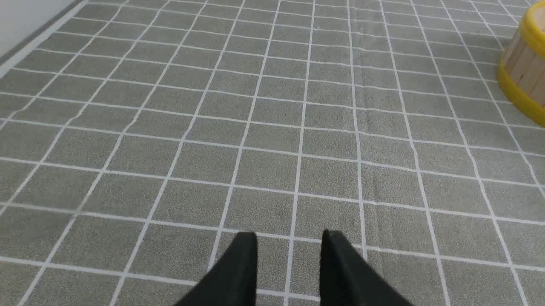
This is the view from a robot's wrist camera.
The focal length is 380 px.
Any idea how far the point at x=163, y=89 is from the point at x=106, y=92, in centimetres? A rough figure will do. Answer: ~5 centimetres
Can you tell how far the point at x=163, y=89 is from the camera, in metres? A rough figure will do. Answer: ~0.35 metres
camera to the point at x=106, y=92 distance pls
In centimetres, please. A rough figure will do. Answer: ~34 centimetres
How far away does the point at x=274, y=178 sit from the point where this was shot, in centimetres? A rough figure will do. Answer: ~28 centimetres
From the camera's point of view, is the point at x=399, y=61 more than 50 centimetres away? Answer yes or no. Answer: no
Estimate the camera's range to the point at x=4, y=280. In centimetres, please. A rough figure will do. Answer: ~21 centimetres
